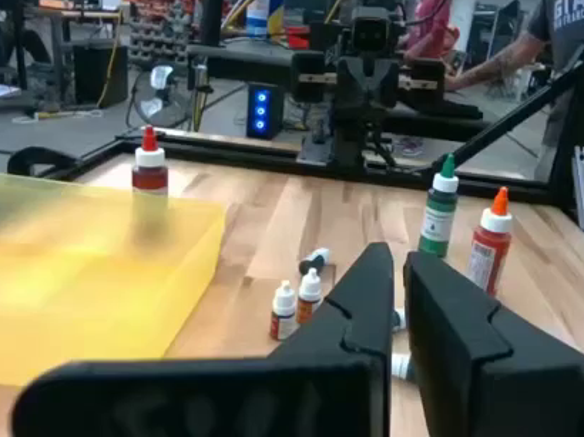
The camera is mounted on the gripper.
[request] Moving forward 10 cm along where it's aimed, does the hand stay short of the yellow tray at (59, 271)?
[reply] Yes
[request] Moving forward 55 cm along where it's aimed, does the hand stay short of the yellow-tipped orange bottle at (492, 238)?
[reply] No
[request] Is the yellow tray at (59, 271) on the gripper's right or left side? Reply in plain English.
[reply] In the photo, the yellow tray at (59, 271) is found to the left of the gripper.
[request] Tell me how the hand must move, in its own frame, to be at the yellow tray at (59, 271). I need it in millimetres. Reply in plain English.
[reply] Measured from the fingertips in the gripper's frame, the yellow tray at (59, 271) lies 240 mm left, 124 mm down and 205 mm forward.
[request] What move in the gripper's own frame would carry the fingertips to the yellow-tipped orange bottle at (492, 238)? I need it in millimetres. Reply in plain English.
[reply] Measured from the fingertips in gripper coordinates, the yellow-tipped orange bottle at (492, 238) lies 100 mm right, 121 mm down and 258 mm forward.
